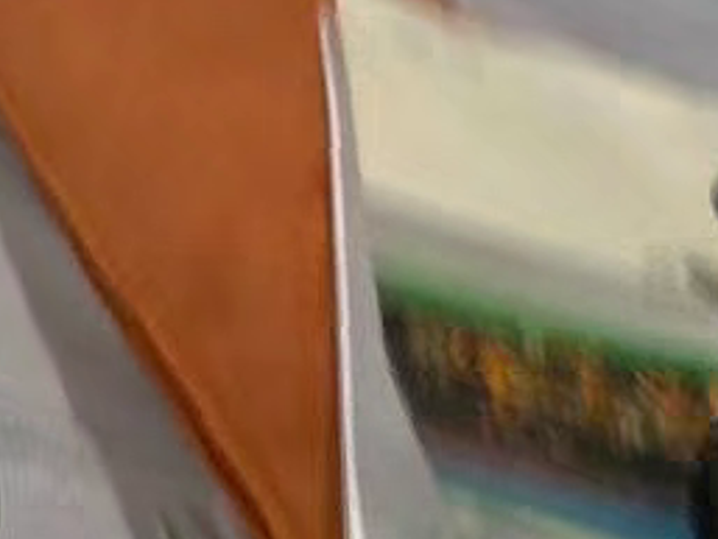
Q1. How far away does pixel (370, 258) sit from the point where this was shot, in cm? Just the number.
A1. 32.6

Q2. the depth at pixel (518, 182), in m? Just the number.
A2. 0.352

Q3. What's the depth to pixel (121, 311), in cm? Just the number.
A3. 38.5

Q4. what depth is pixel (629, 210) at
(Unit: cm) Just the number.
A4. 35.0

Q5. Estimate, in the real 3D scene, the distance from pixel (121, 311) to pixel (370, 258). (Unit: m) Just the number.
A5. 0.104

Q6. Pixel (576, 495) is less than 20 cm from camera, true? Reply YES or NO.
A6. NO

